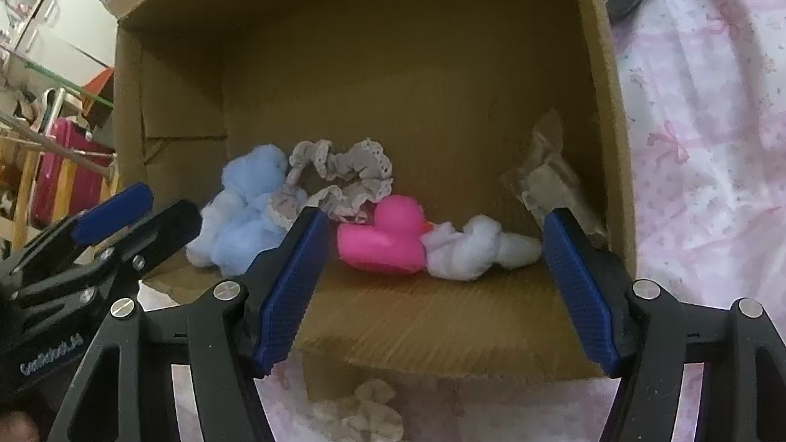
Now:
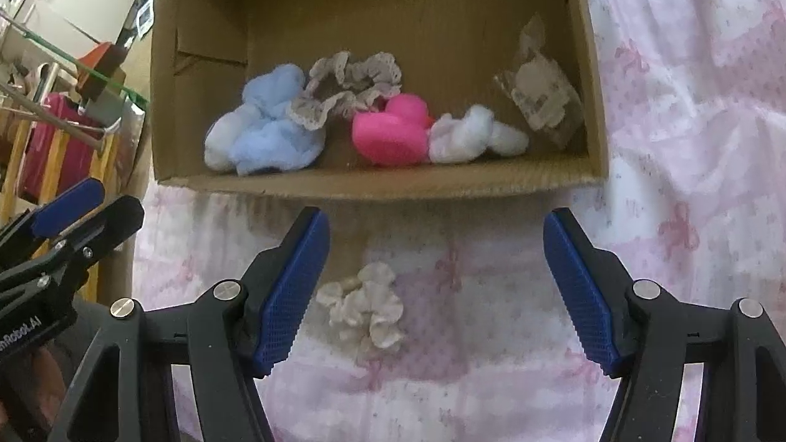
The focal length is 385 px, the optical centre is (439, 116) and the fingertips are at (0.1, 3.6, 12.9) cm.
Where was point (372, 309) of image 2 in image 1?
[372, 429]
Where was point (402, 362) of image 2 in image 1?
out of view
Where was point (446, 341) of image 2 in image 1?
out of view
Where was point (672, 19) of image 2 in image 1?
[714, 85]
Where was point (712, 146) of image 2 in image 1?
[753, 261]
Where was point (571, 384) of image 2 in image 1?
out of view
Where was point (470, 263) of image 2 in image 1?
[474, 394]
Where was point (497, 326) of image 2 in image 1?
out of view
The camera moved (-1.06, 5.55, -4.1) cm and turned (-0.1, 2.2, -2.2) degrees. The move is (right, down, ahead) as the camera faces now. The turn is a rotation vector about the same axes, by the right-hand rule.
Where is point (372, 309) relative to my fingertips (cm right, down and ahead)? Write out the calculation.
In image 1: (372, 429)
Lens distortion: too large to triangulate
Depth by eye: about 18.4 cm
Right of the camera: about -3.6 cm
Down from the camera: about 10.3 cm
Offset = (right, down, depth) - fingertips = (-3.6, 10.3, 18.4) - (0.1, 3.6, 12.9) = (-3.7, 6.7, 5.5) cm
Between the fingers? no
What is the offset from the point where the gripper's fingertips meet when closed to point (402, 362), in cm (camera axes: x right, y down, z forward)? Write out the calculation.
In image 1: out of view, so can't triangulate
Depth by eye: about 19.0 cm
Right of the camera: about -2.2 cm
Down from the camera: about 14.3 cm
Offset = (right, down, depth) - fingertips = (-2.2, 14.3, 19.0) - (0.1, 3.6, 12.9) = (-2.3, 10.7, 6.1) cm
Between the fingers? no
